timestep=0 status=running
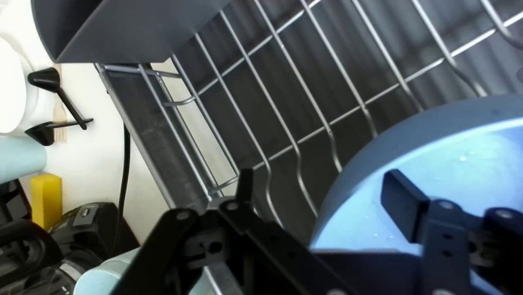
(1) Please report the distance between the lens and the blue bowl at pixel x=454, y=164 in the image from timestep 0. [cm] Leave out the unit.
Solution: 16.8
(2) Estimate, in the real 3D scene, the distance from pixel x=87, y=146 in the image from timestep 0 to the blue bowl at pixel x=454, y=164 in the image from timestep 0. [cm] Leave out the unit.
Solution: 43.3
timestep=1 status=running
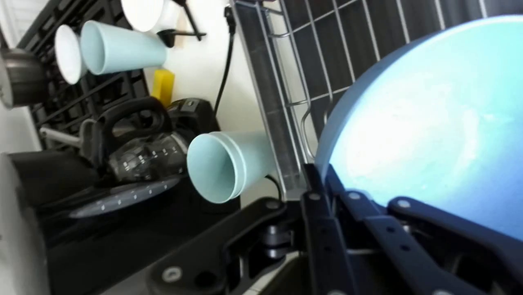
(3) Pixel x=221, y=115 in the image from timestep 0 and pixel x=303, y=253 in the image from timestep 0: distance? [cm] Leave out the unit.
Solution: 20.7
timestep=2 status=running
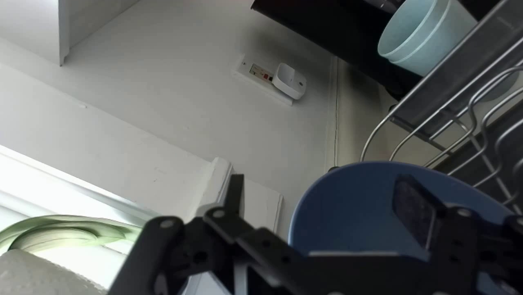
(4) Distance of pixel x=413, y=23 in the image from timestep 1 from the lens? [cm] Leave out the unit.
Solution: 29.1
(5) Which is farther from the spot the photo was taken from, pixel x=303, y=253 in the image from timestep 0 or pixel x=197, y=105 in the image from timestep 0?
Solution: pixel x=197, y=105 in the image from timestep 0
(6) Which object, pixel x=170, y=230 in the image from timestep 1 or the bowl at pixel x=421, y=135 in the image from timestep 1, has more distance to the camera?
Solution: pixel x=170, y=230 in the image from timestep 1
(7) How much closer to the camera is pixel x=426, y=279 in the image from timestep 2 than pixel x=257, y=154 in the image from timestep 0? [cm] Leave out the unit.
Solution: 19.5
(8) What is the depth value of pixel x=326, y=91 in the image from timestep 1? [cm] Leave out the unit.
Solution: 36.3
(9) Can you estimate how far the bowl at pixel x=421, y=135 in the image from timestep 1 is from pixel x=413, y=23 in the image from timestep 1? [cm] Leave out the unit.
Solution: 16.4
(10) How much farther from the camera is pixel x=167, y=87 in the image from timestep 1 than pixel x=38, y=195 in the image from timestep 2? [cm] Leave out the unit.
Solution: 30.3
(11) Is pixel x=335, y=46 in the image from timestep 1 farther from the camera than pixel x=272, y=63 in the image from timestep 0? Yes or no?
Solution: Yes.
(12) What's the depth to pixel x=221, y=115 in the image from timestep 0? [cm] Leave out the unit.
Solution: 27.8
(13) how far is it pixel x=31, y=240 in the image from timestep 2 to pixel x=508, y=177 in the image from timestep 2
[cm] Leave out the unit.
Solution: 39.4
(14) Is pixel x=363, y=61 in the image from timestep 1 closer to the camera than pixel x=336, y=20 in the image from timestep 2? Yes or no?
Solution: Yes.
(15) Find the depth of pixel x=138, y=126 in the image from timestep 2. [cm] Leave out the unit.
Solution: 35.6
